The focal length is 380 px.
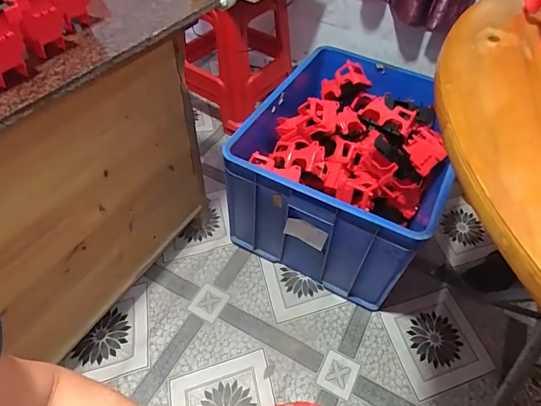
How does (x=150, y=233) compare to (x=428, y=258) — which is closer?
(x=150, y=233)

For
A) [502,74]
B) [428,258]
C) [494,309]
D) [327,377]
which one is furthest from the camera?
[428,258]

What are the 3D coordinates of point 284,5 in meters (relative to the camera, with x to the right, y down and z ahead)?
(0.052, -0.707, 1.344)

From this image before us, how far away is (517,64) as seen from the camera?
41.3cm

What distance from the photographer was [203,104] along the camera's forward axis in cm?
174.3

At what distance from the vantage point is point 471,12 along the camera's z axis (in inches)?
20.06

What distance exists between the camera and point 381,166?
908 millimetres

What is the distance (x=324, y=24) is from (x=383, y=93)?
1.794ft

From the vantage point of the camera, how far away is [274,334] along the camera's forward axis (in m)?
0.939

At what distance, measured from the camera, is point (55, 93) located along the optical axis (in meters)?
0.492

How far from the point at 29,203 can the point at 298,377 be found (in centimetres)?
66.3

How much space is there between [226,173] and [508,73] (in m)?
0.623

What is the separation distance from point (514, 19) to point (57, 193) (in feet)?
2.434

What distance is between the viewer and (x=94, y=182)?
2.307ft

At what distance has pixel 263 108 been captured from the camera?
98.5 centimetres

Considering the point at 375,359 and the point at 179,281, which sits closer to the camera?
the point at 375,359

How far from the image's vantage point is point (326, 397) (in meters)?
0.844

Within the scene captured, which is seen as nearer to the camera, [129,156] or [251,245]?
[129,156]

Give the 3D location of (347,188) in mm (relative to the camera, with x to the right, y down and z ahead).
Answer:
(191, -37, 935)

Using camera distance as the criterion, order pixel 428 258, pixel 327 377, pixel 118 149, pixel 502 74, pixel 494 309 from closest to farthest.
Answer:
pixel 502 74 → pixel 118 149 → pixel 327 377 → pixel 494 309 → pixel 428 258

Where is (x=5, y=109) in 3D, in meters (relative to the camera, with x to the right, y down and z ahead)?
(-0.324, -0.114, 0.459)

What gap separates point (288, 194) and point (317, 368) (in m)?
0.419

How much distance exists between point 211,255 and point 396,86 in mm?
764
